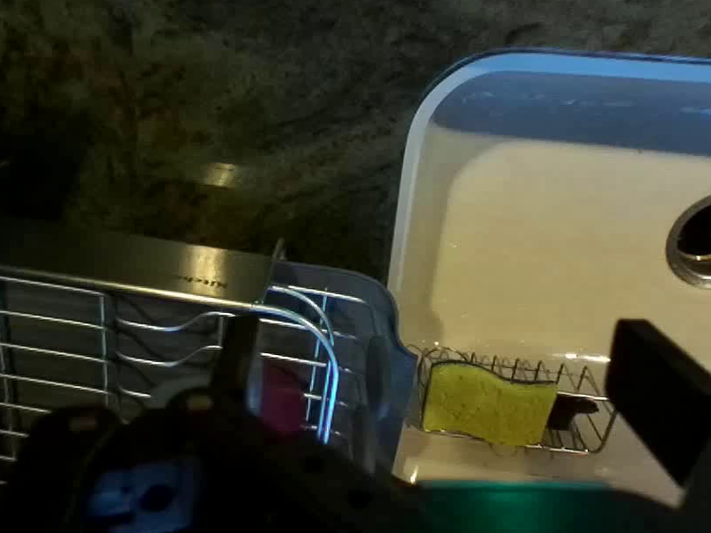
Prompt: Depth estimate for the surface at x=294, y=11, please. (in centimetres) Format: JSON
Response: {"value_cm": 41.8}

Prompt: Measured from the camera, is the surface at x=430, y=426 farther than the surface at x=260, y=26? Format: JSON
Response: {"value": true}

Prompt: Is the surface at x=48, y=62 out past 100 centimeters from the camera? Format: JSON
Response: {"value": false}

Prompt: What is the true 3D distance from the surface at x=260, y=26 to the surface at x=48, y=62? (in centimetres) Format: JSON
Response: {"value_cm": 15.4}

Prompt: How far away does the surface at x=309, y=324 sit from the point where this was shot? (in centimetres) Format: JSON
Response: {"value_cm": 38.6}

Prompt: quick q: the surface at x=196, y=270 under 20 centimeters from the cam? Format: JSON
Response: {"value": false}

